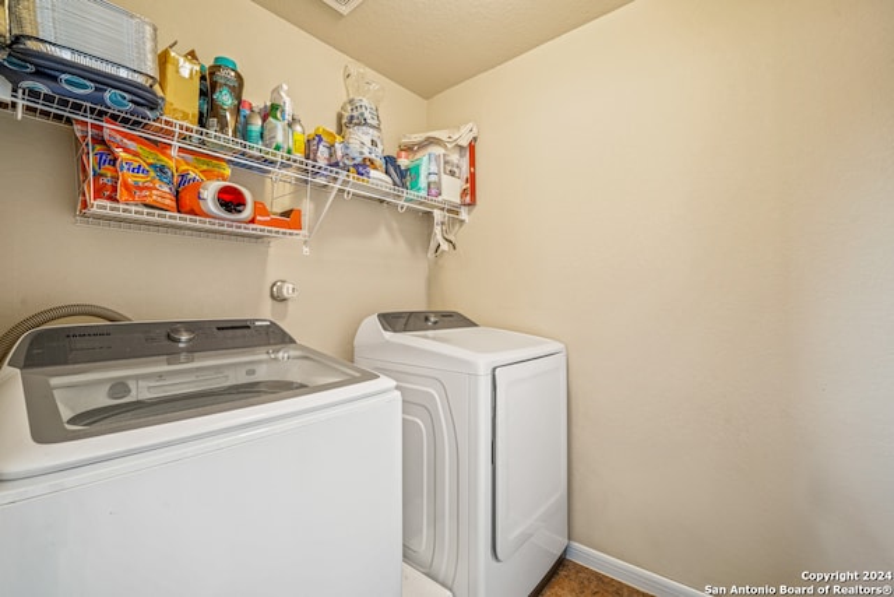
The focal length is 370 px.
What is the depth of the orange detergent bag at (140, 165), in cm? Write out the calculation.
Endpoints: (106, 119), (176, 212)
True size ≈ 36.3 cm
Apparent size = √((176 − 106)² + (212 − 119)²) = 116 px
Distance from the camera = focal length × true size ÷ apparent size = 370 × 36.3 ÷ 116 = 115.8 cm
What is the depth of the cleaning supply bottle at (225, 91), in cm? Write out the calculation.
Endpoints: (225, 56), (225, 135)
True size ≈ 28.9 cm
Apparent size = 135 − 56 = 79 px
Distance from the camera = focal length × true size ÷ apparent size = 370 × 28.9 ÷ 79 = 135.4 cm
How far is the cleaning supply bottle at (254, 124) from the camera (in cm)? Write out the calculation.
Endpoints: (255, 107), (253, 144)
True size ≈ 14.2 cm
Apparent size = √((255 − 253)² + (144 − 107)²) = 37 px
Distance from the camera = focal length × true size ÷ apparent size = 370 × 14.2 ÷ 37 = 142.0 cm
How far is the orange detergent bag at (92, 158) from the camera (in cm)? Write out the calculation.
Endpoints: (75, 120), (86, 208)
True size ≈ 26.8 cm
Apparent size = √((86 − 75)² + (208 − 120)²) = 89 px
Distance from the camera = focal length × true size ÷ apparent size = 370 × 26.8 ÷ 89 = 111.4 cm
